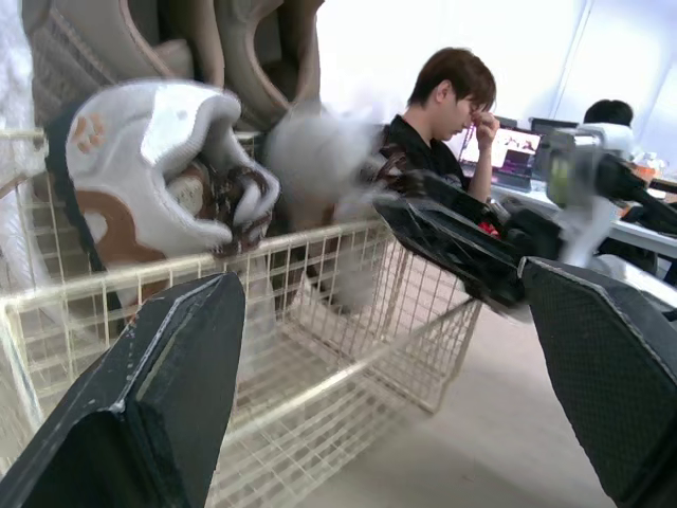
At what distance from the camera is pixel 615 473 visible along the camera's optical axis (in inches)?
2.61

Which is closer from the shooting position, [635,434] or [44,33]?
[635,434]

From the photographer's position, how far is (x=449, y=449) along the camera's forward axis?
0.272m

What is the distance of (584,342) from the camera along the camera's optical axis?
0.245 feet

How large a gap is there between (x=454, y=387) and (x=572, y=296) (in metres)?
0.273

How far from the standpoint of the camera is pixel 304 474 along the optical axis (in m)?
0.240

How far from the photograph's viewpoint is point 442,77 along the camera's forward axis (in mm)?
1002

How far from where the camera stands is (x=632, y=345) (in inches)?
2.50

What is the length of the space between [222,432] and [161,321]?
27mm

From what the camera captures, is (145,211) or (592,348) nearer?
(592,348)

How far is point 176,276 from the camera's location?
0.556 feet

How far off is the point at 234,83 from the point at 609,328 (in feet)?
0.774

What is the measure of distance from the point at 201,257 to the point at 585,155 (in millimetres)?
197

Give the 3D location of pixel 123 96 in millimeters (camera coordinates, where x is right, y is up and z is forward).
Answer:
(-81, 57, 154)

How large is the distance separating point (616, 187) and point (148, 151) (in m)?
0.220

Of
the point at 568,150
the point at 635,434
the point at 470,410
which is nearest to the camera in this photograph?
the point at 635,434

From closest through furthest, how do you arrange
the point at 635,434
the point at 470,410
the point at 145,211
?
the point at 635,434 < the point at 145,211 < the point at 470,410

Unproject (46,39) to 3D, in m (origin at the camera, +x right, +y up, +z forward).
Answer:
(-0.126, 0.091, 0.177)

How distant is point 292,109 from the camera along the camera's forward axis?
0.268 meters

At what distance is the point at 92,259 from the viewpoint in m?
0.172

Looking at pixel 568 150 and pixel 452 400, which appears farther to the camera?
pixel 452 400

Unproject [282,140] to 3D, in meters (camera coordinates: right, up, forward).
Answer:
(-0.037, 0.070, 0.264)
